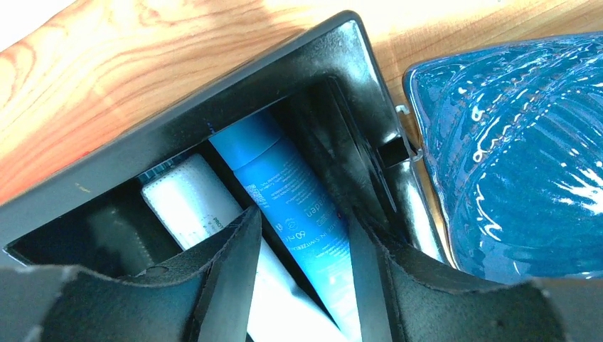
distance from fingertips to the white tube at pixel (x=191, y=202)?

52 millimetres

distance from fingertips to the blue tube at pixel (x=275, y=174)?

33 millimetres

